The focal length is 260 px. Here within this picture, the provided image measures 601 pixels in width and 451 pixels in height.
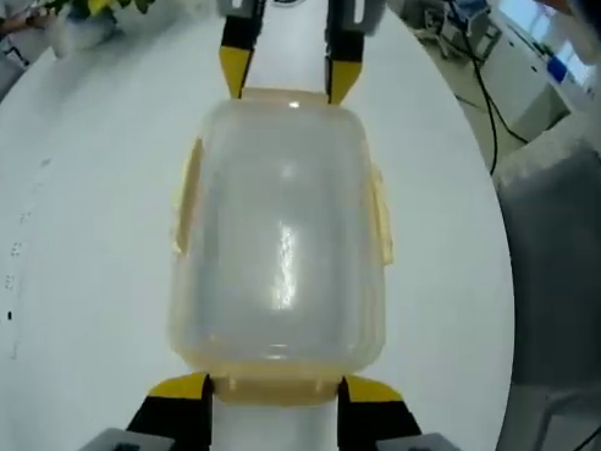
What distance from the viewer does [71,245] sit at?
0.585 feet

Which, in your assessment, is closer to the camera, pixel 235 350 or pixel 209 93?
pixel 235 350

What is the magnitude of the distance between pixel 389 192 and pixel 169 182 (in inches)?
8.03

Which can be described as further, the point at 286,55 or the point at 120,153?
the point at 286,55

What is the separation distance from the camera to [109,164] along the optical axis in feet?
0.711

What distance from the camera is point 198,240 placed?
0.516 ft

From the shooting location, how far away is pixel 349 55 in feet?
0.465

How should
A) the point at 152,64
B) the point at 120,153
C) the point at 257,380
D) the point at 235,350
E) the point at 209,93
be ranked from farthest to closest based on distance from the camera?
the point at 152,64
the point at 209,93
the point at 120,153
the point at 235,350
the point at 257,380

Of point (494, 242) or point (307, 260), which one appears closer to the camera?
point (307, 260)

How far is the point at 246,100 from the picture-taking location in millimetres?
170

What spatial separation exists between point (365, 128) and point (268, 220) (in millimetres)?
171

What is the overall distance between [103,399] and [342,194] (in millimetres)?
257

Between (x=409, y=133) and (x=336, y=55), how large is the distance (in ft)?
0.539

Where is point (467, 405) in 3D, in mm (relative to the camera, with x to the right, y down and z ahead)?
(167, 161, 162)

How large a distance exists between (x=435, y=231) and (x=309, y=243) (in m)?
0.140

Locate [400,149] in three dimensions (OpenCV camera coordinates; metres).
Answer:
(0.108, -0.084, 0.257)

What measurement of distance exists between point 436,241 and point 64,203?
0.390 m

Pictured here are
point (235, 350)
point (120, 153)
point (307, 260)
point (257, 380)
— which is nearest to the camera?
point (257, 380)

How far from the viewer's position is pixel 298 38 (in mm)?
338

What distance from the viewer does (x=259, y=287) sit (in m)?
0.147

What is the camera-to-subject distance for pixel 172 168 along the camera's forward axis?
220 millimetres

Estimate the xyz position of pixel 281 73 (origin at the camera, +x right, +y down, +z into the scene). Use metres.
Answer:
(-0.019, -0.195, 0.289)

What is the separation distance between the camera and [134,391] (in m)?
0.140
